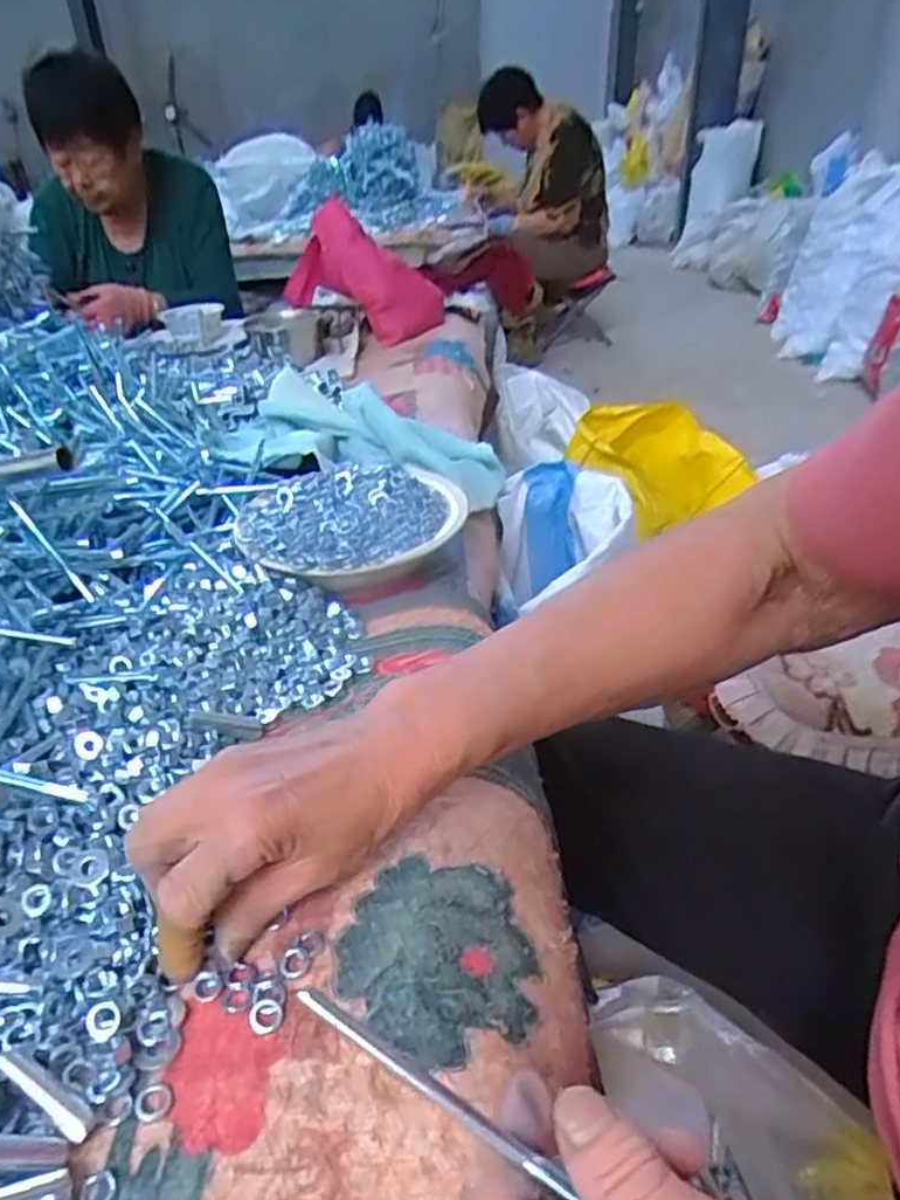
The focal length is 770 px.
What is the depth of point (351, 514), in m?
0.569
